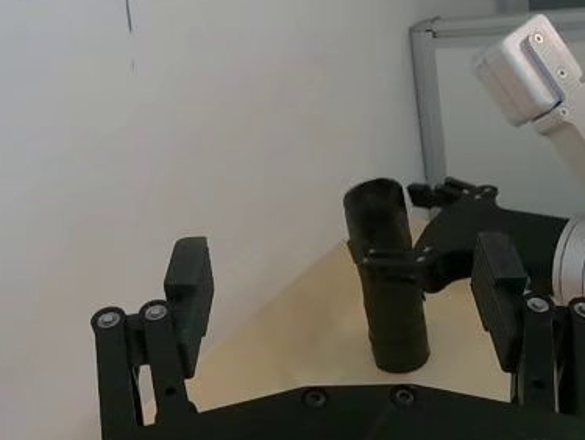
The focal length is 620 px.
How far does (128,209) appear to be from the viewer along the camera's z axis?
1.447ft

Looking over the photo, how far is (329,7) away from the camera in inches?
22.25

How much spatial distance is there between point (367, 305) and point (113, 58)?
0.268m

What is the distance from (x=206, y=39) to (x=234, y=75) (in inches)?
1.61

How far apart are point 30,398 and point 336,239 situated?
33.8 centimetres

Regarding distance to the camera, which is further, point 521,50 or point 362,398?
point 521,50

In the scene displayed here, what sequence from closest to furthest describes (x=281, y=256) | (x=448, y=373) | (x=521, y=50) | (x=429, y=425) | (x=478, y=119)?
(x=429, y=425) → (x=521, y=50) → (x=448, y=373) → (x=281, y=256) → (x=478, y=119)

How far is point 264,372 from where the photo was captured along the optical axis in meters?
0.531

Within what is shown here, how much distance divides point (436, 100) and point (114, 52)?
17.08 inches

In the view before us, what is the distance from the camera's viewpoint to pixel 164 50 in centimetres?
43.2

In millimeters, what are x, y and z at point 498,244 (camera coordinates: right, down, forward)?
(57, 7, 168)

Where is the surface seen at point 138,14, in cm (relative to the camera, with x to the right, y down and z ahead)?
(-10.2, -13.6, 40.9)

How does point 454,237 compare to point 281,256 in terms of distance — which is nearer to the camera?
point 454,237

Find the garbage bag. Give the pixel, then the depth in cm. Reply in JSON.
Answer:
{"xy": [384, 309], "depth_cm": 49.1}

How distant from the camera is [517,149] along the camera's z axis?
0.706 meters

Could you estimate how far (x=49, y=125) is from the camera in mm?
378

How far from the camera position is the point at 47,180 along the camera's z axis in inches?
15.23

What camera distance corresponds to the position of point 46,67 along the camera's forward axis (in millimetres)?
368
